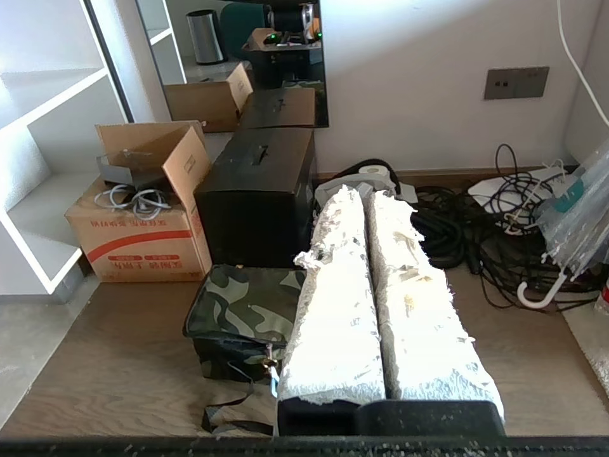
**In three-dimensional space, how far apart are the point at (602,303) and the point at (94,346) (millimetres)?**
1201

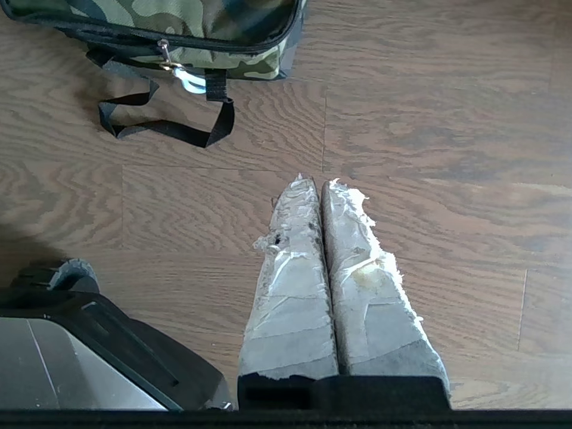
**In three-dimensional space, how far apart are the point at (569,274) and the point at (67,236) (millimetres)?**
783

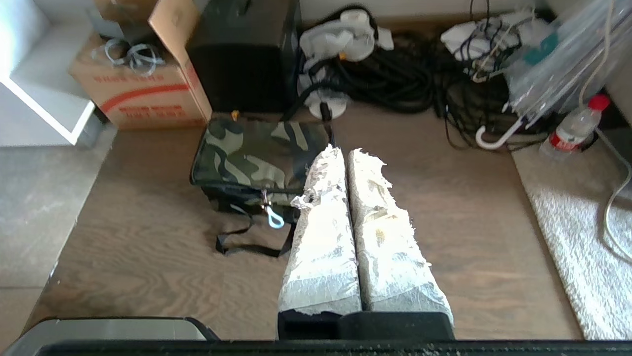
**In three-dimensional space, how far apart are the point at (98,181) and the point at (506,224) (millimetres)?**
1137

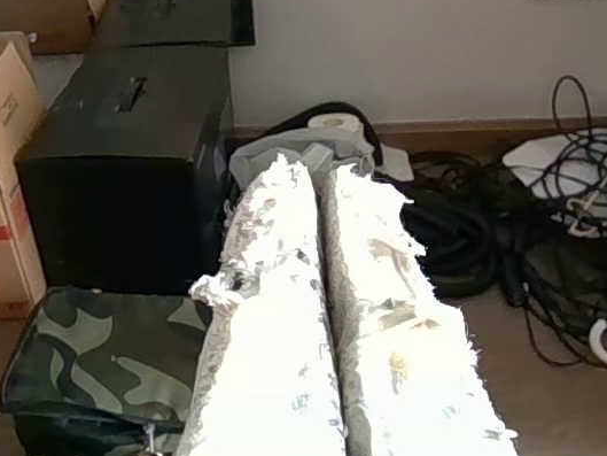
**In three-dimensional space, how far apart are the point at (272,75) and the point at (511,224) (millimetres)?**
509

